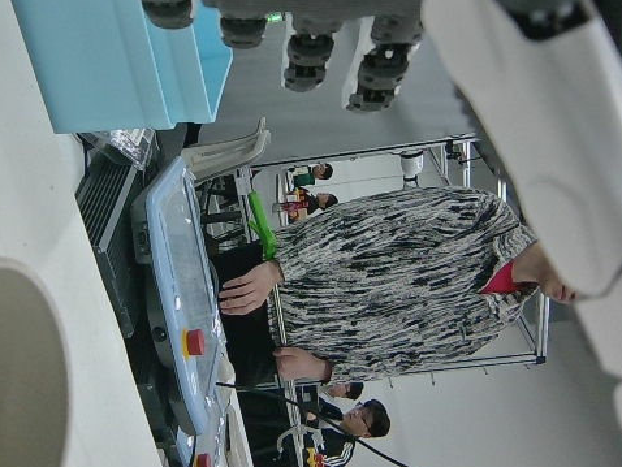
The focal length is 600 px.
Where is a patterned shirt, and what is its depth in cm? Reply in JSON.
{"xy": [385, 273], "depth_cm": 149.9}
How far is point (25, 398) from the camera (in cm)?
19.5
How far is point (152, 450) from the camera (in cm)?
58.0
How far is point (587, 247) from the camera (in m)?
0.085
